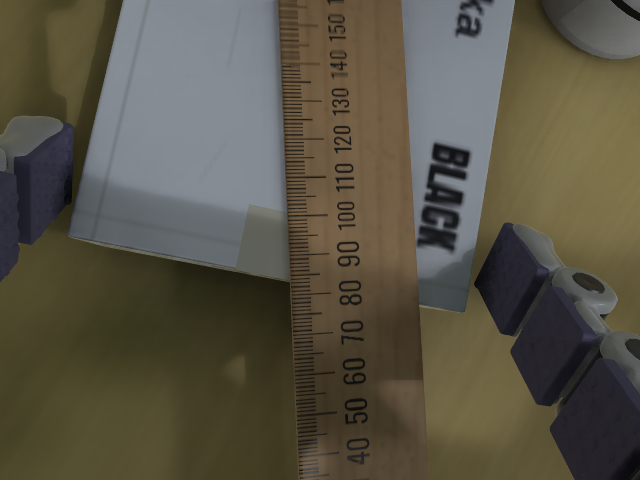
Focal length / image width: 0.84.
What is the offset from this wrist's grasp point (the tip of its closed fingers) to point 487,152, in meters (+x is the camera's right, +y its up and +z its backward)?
(0.054, 0.017, -0.003)

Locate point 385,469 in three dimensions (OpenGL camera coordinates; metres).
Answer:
(0.017, -0.058, -0.138)

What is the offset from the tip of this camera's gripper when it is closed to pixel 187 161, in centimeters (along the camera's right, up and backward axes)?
(-2.6, 1.2, 1.2)

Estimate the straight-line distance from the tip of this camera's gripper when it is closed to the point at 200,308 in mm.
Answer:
50

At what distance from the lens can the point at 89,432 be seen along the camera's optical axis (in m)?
0.166

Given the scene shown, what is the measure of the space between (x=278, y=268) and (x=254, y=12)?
0.068m

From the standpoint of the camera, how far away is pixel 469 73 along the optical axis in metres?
0.153

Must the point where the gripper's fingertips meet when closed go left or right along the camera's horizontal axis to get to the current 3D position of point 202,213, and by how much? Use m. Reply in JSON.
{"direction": "left", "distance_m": 0.022}

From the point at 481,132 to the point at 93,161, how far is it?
0.104 m

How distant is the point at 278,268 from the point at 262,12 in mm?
68

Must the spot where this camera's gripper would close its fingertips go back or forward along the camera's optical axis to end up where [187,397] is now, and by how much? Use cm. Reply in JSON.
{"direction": "forward", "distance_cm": 2.2}

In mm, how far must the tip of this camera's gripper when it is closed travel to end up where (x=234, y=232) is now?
19

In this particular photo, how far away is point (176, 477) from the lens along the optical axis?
0.169 m

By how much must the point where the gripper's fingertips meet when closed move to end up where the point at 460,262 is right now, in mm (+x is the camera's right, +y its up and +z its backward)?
(46, -14, 1)

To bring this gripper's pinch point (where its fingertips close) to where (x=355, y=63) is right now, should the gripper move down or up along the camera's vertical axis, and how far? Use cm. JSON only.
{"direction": "up", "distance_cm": 3.9}

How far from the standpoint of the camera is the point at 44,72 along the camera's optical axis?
17.1 centimetres

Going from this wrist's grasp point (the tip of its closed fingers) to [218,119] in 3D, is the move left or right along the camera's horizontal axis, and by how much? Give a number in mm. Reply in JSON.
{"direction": "left", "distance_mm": 19}

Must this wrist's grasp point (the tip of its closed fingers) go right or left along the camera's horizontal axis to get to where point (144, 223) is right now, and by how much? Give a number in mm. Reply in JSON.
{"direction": "left", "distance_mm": 36}

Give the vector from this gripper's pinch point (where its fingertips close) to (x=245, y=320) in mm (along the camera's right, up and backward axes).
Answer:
(-17, -34, -27)

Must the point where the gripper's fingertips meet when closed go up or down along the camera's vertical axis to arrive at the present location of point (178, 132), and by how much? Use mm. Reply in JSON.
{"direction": "up", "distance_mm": 19}
